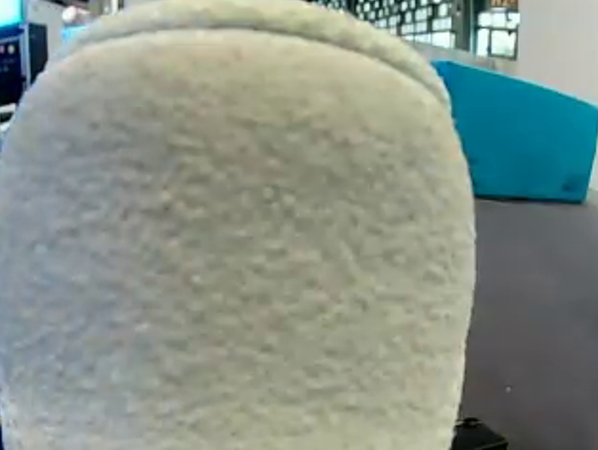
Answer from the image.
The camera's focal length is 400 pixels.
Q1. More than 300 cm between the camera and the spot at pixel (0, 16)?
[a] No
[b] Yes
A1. a

